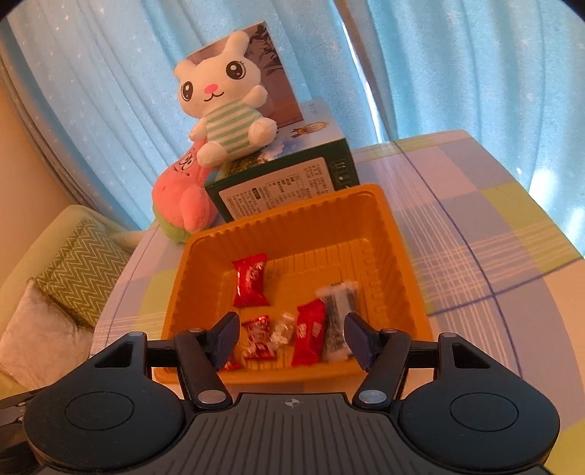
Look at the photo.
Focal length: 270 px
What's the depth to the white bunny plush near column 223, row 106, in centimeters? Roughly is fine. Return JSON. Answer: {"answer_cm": 31}
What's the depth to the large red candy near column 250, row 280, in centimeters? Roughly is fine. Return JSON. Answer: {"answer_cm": 33}
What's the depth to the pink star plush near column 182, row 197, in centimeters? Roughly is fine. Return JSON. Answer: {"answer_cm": 44}
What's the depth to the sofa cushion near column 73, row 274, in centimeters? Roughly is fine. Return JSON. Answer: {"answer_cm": 85}
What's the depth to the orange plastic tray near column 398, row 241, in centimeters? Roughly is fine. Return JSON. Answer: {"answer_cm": 25}
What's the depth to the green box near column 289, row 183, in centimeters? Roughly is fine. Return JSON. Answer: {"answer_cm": 36}
